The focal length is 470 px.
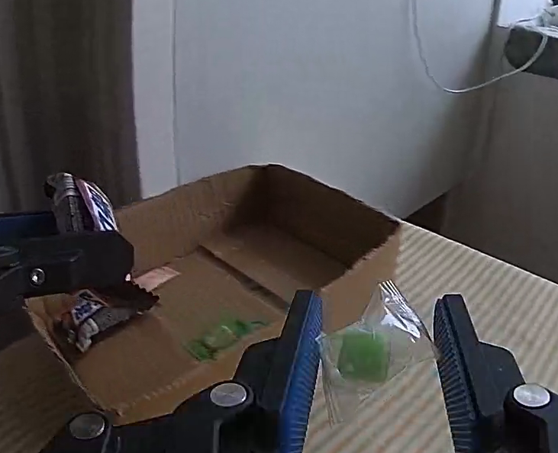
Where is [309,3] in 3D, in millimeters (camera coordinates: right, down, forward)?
(24, -216, 422)

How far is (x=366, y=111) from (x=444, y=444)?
42.0cm

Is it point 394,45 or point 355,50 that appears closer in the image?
point 355,50

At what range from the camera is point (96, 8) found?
34.7cm

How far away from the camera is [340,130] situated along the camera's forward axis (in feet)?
1.78

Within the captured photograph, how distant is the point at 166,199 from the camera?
388 mm

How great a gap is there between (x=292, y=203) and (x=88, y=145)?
0.22 meters

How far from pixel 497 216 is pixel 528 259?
10.4 cm

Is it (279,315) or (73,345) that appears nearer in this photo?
(73,345)

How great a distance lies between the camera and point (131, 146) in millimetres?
358

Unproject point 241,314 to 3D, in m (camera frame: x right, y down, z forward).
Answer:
(-0.029, 0.066, 0.350)

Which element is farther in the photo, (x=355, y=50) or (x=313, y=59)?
(x=355, y=50)

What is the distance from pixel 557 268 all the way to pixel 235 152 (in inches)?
25.72

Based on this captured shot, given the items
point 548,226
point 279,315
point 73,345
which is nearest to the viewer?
point 73,345

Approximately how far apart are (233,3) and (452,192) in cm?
66.2

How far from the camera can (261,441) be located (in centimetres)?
7.6

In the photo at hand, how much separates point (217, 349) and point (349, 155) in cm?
33.7

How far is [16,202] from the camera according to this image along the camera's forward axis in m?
0.43

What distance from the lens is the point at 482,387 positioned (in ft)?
0.25

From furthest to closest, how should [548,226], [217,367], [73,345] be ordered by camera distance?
[548,226]
[73,345]
[217,367]

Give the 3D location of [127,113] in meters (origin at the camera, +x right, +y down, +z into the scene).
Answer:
(-0.119, -0.084, 0.343)

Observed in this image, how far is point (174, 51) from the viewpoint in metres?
0.34

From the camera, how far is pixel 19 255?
127mm
